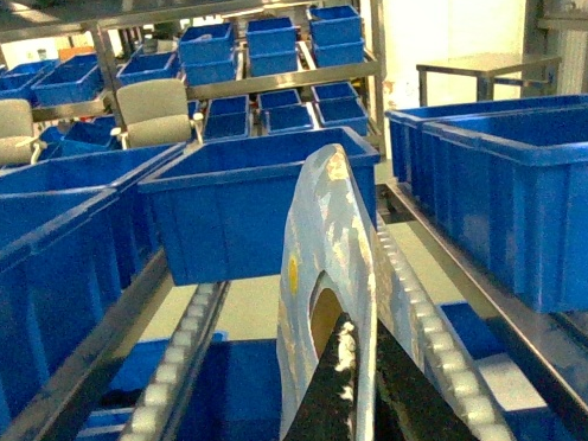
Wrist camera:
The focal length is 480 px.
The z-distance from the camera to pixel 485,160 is 0.543 m.
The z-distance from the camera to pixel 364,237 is 0.100 m.
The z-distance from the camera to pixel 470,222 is 0.631 m.
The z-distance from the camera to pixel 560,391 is 0.400 m.
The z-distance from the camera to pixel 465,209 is 0.648 m.
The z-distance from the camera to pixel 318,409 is 0.070 m.
